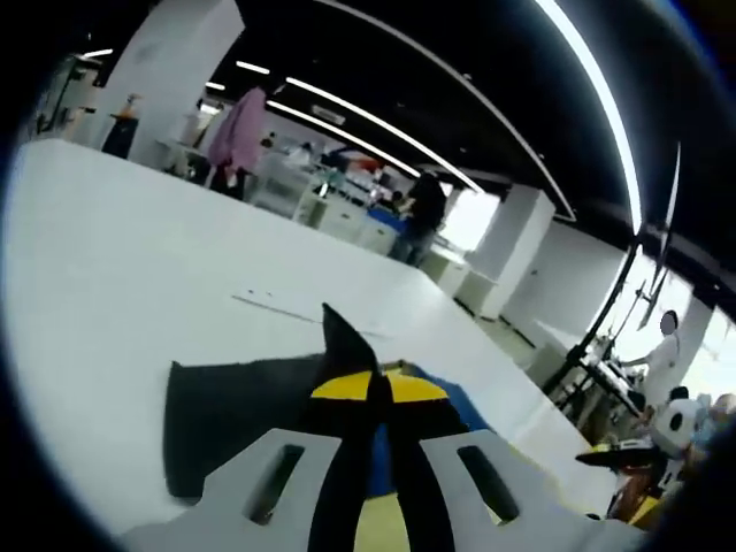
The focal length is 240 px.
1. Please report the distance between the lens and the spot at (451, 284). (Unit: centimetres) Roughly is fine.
About 306 cm
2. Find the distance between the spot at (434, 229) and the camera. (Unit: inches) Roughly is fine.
About 95 in
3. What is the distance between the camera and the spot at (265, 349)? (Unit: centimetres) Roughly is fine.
About 27 cm
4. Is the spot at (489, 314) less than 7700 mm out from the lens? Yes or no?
Yes
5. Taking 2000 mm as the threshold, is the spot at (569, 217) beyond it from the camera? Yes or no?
Yes
